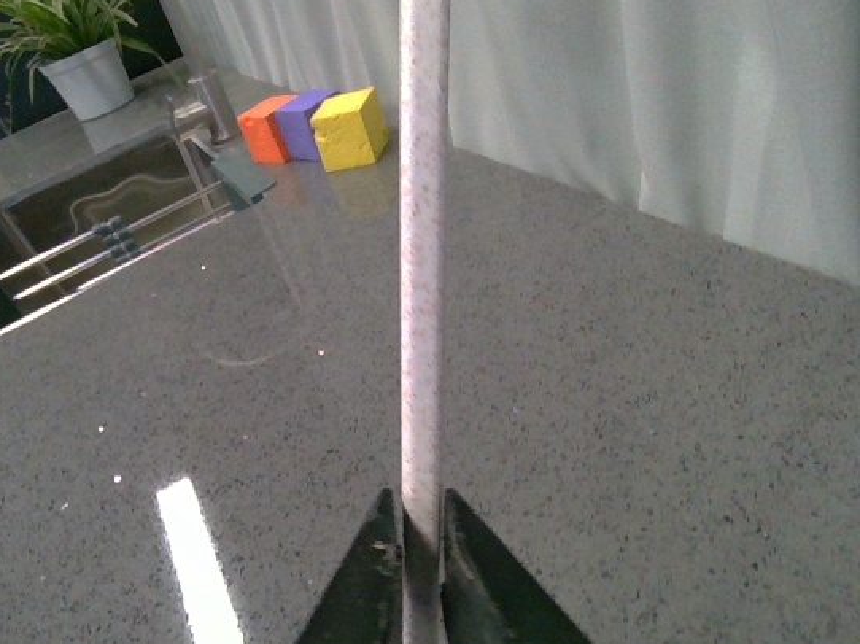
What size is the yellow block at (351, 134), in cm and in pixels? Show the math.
Actual size ≈ 7.7 cm
Endpoints: (340, 96), (360, 166)
Size in pixels = √((360 − 340)² + (166 − 96)²) = 73 px
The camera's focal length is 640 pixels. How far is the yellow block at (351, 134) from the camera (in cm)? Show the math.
Depth = focal length × actual size ÷ size in pixels = 640 × 7.7 ÷ 73 = 67.5 cm
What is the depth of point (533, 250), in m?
0.45
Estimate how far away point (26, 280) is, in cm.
80.0
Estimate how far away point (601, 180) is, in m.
0.47
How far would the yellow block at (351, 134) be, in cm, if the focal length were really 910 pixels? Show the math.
Depth = focal length × actual size ÷ size in pixels = 910 × 7.7 ÷ 73 = 96.0 cm
